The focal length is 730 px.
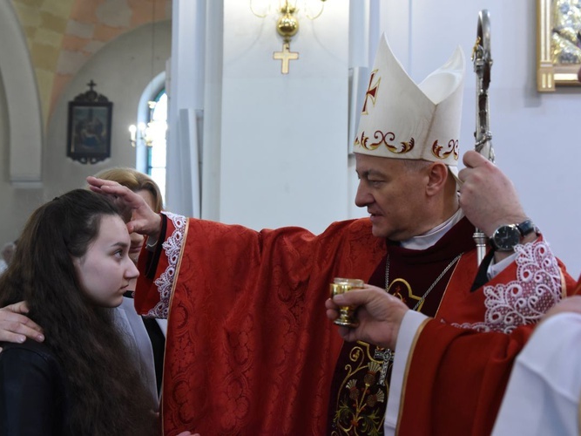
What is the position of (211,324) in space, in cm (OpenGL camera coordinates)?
(-29, -40, -272)

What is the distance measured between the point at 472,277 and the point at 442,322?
15.7 inches

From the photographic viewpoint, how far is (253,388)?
2.68m

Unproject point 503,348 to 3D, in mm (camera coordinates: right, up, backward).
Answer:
(514, -315, -1783)

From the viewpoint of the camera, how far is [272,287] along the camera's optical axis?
9.25 feet

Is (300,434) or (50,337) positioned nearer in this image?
(50,337)

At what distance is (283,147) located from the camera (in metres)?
4.76

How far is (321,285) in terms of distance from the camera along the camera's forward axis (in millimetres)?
2740

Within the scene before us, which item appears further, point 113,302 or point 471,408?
point 113,302

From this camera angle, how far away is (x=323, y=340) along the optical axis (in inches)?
107

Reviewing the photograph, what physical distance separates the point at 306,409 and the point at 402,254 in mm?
669

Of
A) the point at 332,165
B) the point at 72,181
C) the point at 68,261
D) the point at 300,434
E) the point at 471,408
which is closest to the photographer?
the point at 471,408

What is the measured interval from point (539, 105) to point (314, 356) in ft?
9.25

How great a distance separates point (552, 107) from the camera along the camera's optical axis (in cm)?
475

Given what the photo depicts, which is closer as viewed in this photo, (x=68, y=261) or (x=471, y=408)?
(x=471, y=408)

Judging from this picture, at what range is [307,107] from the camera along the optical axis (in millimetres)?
4803

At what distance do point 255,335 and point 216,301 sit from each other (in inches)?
7.7

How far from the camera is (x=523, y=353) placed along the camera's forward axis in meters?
1.24

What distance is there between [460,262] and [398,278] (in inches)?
9.9

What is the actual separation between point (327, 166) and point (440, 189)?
213 cm

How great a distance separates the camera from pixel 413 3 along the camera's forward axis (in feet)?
15.9

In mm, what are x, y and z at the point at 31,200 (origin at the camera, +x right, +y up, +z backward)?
(-4383, 302, -12376)

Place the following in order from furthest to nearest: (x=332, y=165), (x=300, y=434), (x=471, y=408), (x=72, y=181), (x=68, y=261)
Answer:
(x=72, y=181) → (x=332, y=165) → (x=300, y=434) → (x=68, y=261) → (x=471, y=408)
